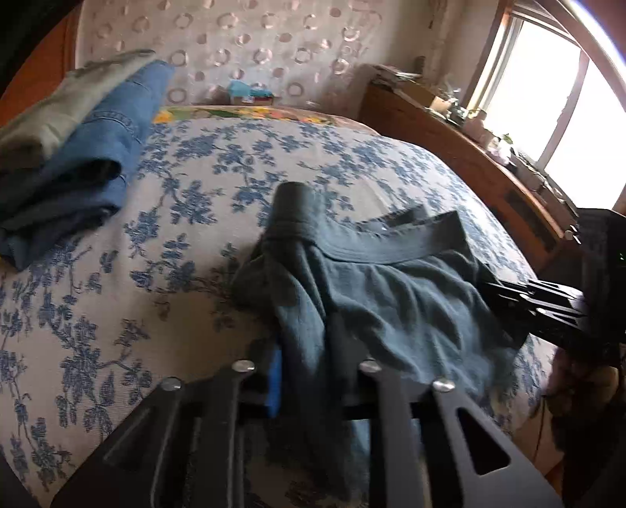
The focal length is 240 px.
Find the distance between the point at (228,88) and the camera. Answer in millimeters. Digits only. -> 1376
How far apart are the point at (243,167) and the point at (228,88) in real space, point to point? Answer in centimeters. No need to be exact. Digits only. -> 175
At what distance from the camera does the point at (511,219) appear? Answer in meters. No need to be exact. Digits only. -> 0.89
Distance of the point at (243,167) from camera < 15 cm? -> No.
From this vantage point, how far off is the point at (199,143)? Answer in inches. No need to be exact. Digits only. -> 9
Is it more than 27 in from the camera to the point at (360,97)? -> Yes.
